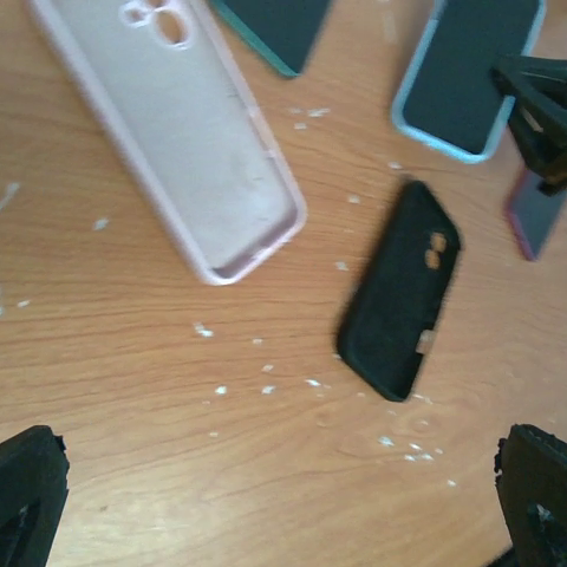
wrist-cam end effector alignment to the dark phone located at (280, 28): Left: 0.0 inches, then up: 3.7 inches.
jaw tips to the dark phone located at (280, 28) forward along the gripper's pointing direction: 8.8 inches.
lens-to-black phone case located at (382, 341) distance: 12.0 inches.
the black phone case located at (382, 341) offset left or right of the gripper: Right: 2.6 inches.
